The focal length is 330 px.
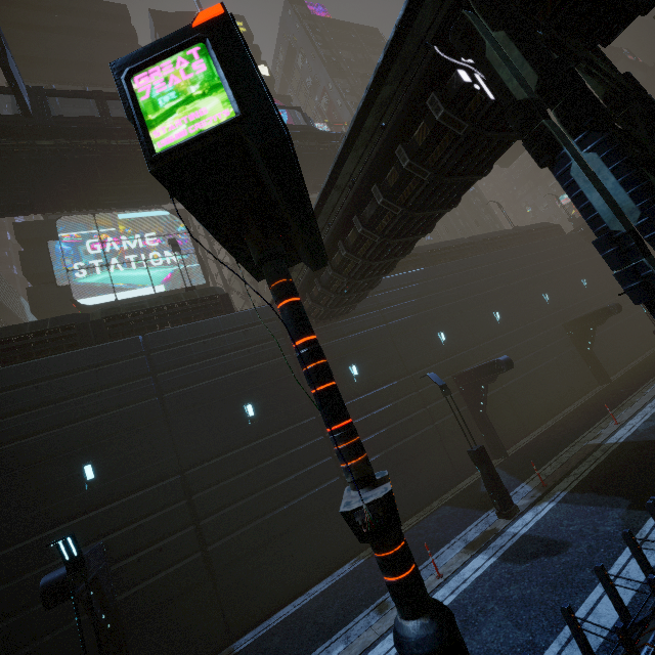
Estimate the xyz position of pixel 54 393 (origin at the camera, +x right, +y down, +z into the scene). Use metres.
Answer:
(-10.14, 2.45, 12.17)

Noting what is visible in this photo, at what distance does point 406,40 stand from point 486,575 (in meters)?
13.5

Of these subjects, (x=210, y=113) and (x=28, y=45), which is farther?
(x=28, y=45)

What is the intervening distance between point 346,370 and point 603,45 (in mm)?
13873

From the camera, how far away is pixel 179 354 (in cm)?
1423

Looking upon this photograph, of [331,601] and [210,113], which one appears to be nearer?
[210,113]

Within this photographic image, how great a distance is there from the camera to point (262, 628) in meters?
11.4

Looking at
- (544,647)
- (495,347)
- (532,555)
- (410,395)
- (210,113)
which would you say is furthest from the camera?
(495,347)

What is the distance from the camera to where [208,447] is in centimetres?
1345

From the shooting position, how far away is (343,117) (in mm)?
43344

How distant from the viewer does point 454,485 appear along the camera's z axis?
54.9 feet

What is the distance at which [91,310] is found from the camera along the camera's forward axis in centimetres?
2347

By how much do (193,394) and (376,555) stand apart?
1252 cm

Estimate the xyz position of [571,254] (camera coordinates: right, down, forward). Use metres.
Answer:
(21.57, -6.47, 28.94)

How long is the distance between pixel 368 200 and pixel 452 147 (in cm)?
303

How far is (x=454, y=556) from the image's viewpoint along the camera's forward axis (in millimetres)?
10727

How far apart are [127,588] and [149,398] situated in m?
6.34

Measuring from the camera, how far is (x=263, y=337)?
15.9 metres

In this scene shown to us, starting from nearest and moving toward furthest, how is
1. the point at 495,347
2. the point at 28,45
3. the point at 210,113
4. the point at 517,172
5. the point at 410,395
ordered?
1. the point at 210,113
2. the point at 410,395
3. the point at 495,347
4. the point at 28,45
5. the point at 517,172

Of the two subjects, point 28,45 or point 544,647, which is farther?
point 28,45

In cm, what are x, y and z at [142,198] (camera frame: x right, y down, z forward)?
(-1217, -853, 2158)

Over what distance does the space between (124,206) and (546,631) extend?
27.3 meters

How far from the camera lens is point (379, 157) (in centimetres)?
894
